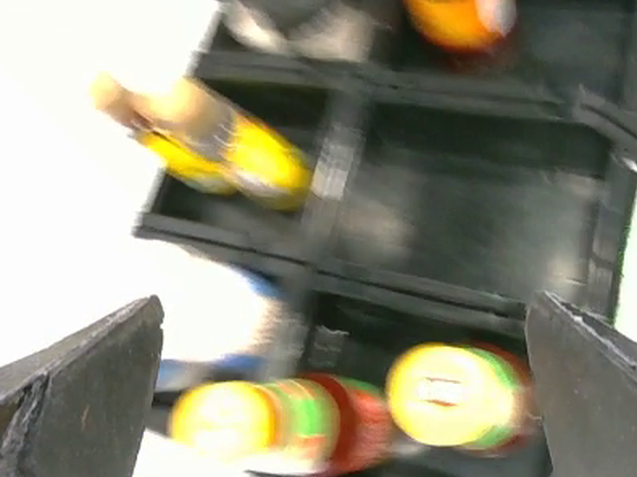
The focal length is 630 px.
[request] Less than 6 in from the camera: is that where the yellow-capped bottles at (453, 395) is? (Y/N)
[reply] N.
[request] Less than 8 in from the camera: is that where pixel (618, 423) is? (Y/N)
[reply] Y.
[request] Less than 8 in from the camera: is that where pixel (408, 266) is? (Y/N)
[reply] N.
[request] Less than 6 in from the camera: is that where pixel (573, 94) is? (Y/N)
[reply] N.
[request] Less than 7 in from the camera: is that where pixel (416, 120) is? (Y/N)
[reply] N.
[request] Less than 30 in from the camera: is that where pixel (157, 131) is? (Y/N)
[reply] Y.
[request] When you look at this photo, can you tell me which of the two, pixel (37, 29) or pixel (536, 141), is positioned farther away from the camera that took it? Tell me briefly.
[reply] In this photo, of pixel (37, 29) and pixel (536, 141), the more distant one is pixel (37, 29).
